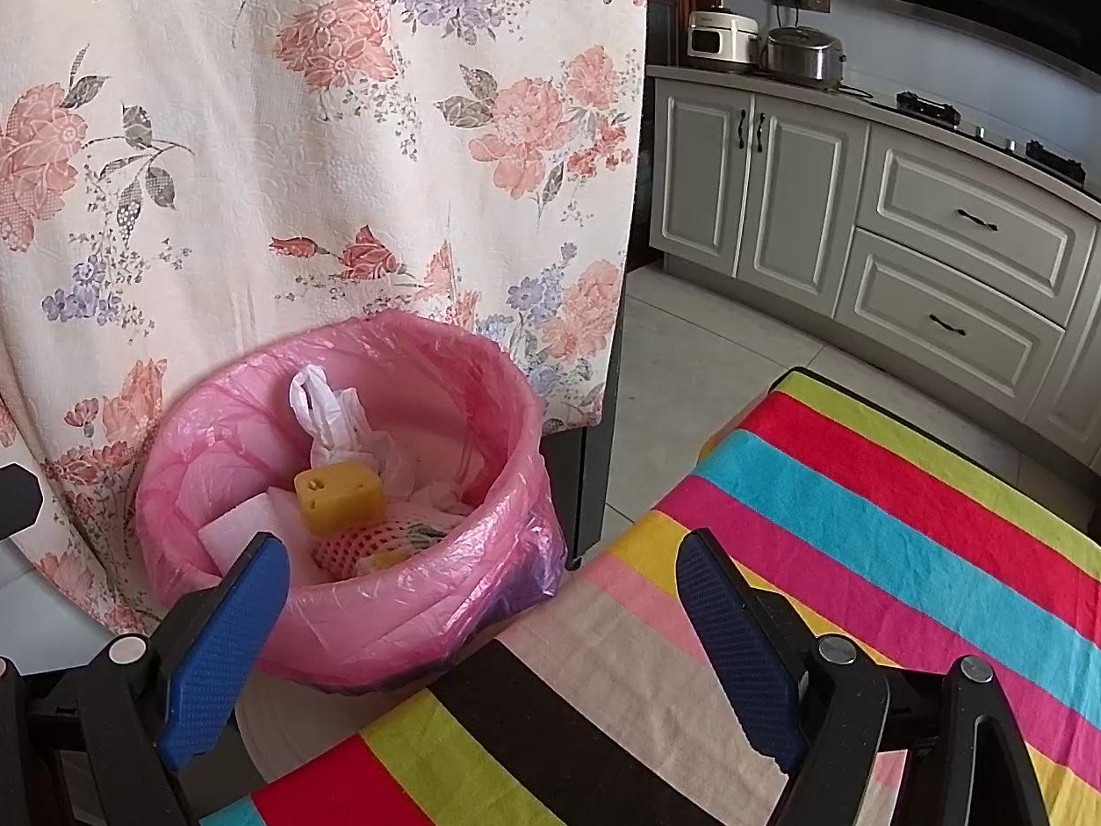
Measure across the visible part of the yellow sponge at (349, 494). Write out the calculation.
Physical size ~ 5.3 cm
Edges: (300, 507), (382, 486)
Size in pixels = sqrt((382 - 300)**2 + (507 - 486)**2) = 85 px
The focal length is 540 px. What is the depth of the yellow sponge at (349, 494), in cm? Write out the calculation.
Distance from the camera = focal length * physical size / size in pixels = 540 * 5.3 / 85 = 33.7 cm
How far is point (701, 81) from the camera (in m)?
1.429
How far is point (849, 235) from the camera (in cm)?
128.7
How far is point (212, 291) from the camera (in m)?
0.347
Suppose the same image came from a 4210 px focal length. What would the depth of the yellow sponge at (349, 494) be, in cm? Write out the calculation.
Distance from the camera = focal length * physical size / size in pixels = 4210 * 5.3 / 85 = 262.5 cm
